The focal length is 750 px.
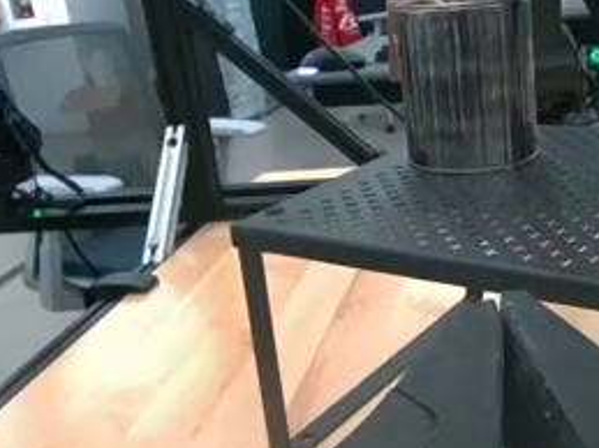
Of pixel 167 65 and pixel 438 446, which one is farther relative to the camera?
pixel 167 65

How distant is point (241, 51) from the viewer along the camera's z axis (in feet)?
2.523

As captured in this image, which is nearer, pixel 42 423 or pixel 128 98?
pixel 42 423

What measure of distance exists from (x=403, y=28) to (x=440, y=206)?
0.350ft

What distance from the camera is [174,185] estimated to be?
79.1cm

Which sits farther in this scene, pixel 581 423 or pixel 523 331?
pixel 523 331

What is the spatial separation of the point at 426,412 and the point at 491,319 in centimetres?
2.7

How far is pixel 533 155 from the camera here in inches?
16.09

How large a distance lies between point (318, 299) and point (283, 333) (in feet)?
0.187

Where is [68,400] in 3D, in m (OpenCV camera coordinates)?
(-0.147, 0.115, 0.528)

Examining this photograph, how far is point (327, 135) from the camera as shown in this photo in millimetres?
772

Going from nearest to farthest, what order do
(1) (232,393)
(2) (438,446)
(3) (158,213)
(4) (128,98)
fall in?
1. (2) (438,446)
2. (1) (232,393)
3. (3) (158,213)
4. (4) (128,98)

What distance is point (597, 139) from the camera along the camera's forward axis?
42.5 cm

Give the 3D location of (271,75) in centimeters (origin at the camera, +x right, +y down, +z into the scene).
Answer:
(-2.5, -15.0, 76.8)

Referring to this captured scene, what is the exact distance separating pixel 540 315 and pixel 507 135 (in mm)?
321

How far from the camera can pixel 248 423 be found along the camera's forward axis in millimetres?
458

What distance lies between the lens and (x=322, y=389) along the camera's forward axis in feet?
1.580

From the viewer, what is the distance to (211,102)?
2.750ft

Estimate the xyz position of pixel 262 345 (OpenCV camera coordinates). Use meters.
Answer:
(-0.016, 0.061, 0.389)

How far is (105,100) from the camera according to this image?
1.039 meters

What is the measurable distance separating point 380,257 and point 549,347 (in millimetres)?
234

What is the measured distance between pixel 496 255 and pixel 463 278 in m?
0.016

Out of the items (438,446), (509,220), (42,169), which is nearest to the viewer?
(438,446)
